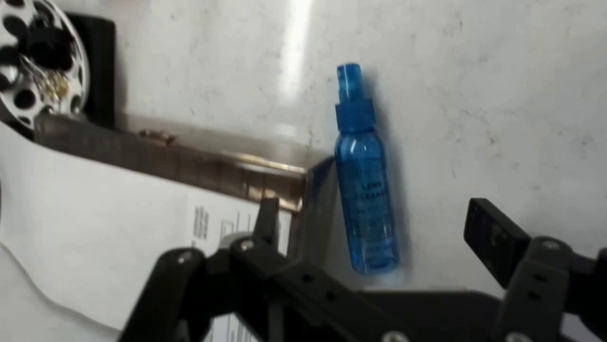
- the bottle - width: 3.0 centimeters
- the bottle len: 13.1 centimeters
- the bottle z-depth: 21.0 centimeters
